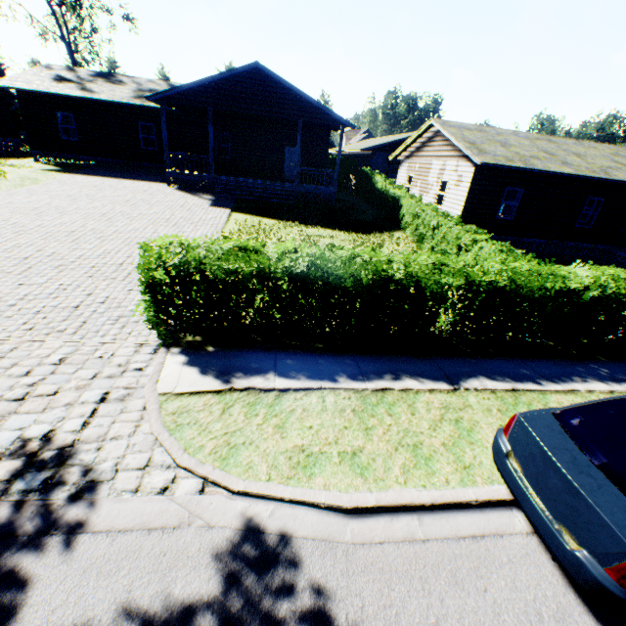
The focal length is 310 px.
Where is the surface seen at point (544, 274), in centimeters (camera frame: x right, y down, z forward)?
(553, -92, 748)

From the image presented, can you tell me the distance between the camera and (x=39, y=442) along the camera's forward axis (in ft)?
13.4

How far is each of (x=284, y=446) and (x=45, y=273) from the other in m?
8.32

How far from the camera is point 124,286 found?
825 cm

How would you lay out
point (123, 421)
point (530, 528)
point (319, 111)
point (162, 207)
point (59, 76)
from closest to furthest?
point (530, 528)
point (123, 421)
point (162, 207)
point (319, 111)
point (59, 76)

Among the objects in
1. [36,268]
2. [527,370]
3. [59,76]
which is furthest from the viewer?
[59,76]

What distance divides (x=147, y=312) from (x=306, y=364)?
128 inches

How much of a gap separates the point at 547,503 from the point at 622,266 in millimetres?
22876

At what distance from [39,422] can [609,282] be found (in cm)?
1121

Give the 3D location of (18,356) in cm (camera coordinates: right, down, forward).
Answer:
(-526, 78, 558)

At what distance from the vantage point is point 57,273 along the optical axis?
8.40m

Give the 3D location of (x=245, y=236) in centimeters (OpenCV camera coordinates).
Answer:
(-279, -315, 1283)

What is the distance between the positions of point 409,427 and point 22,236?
42.3ft

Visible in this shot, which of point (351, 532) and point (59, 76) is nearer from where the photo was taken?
point (351, 532)

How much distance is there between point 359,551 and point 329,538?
344 millimetres

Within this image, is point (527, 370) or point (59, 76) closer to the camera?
point (527, 370)

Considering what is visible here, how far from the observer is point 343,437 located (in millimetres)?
4629

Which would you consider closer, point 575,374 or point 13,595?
point 13,595

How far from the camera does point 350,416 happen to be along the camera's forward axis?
5.04 m

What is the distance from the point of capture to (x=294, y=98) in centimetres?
1739

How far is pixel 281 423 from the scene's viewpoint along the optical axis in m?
4.75

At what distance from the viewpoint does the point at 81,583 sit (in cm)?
288

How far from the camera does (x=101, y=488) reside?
12.0 ft
